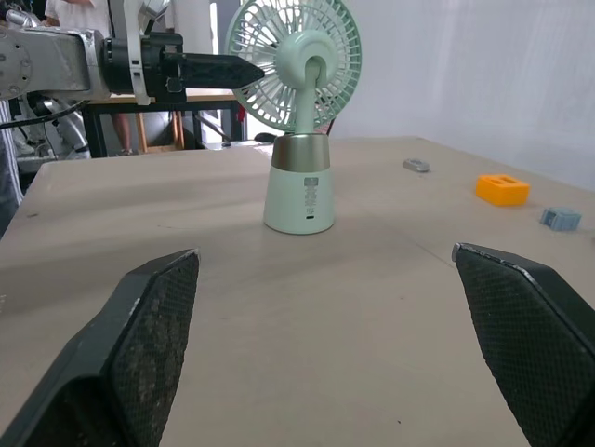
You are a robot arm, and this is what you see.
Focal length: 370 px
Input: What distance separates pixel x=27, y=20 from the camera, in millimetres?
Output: Around 305 millimetres.
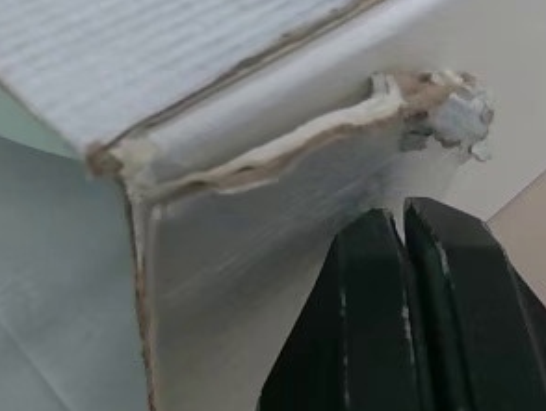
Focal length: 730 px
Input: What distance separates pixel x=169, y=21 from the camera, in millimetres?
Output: Around 71 millimetres.
